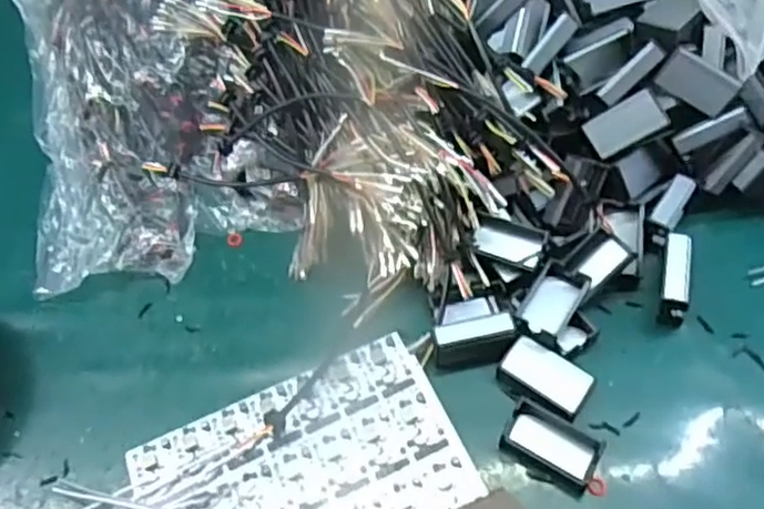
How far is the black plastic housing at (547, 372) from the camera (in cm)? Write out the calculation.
Edge pixels: (507, 351), (586, 401)
Physical size ~ 5.7 cm
Size in the image = sqrt((586 - 507)**2 + (401 - 351)**2) = 93 px
Focal length ~ 700 px
Distance from the camera = focal length * physical size / size in the image = 700 * 5.7 / 93 = 42.9 cm
